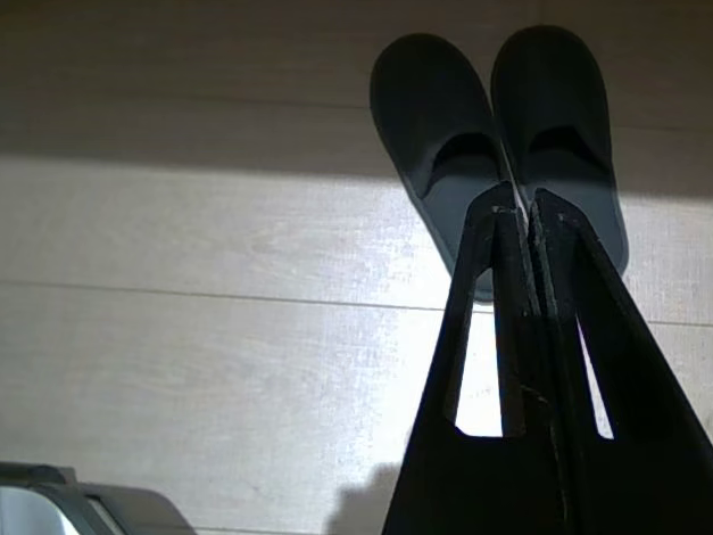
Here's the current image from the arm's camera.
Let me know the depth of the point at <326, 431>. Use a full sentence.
The point at <326, 431> appears at a camera distance of 652 millimetres.
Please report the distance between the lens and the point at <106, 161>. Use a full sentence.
Relative to the camera, the point at <106, 161> sits at a depth of 742 millimetres.
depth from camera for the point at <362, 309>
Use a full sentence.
The scene depth at the point at <362, 309> is 677 millimetres.
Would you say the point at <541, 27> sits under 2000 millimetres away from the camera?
yes
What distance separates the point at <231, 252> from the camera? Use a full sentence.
The camera sees the point at <231, 252> at a depth of 705 millimetres.
